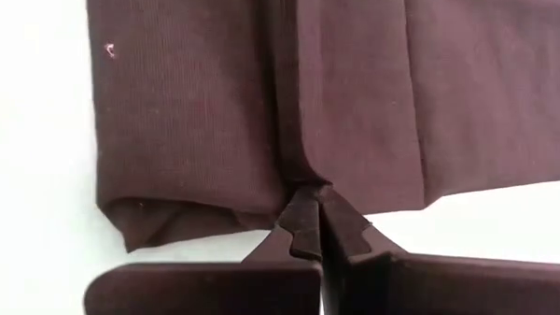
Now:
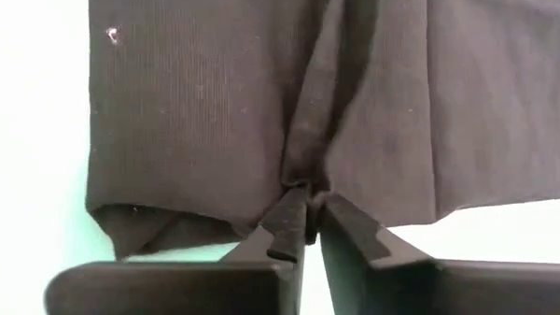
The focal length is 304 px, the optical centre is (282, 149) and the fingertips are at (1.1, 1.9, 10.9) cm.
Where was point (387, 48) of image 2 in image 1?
[367, 44]
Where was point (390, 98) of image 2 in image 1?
[373, 92]
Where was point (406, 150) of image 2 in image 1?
[393, 140]
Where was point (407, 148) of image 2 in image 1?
[394, 138]
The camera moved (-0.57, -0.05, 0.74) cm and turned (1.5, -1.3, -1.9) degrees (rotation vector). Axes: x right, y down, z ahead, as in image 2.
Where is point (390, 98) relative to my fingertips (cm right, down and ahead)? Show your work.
Match in image 1: (373, 92)
Lens distortion: small
Without the rotation = (373, 92) rotated by (-1.5, 1.3, 1.9) degrees = (382, 103)
Parallax in x = 382 - 390 = -8 px, too small to triangulate
Depth: about 14.3 cm
Right of the camera = (x - centre x) * depth / focal length = (390 - 282) * 14.3 / 304 = 5.1 cm
Down from the camera = (y - centre y) * depth / focal length = (98 - 149) * 14.3 / 304 = -2.4 cm
Offset = (right, down, depth) - fingertips = (5.1, -2.4, 14.3) - (1.1, 1.9, 10.9) = (4.0, -4.3, 3.4) cm
Between the fingers? no
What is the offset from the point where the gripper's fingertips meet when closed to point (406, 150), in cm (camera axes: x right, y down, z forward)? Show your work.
Match in image 1: (393, 140)
Lens distortion: small
Without the rotation = (393, 140) rotated by (-1.5, 1.3, 1.9) degrees = (401, 152)
Parallax in x = 401 - 406 = -5 px, too small to triangulate
Depth: about 14.7 cm
Right of the camera = (x - centre x) * depth / focal length = (406 - 282) * 14.7 / 304 = 6.0 cm
Down from the camera = (y - centre y) * depth / focal length = (150 - 149) * 14.7 / 304 = 0.0 cm
Offset = (right, down, depth) - fingertips = (6.0, 0.0, 14.7) - (1.1, 1.9, 10.9) = (4.9, -1.9, 3.8) cm
Between the fingers? no
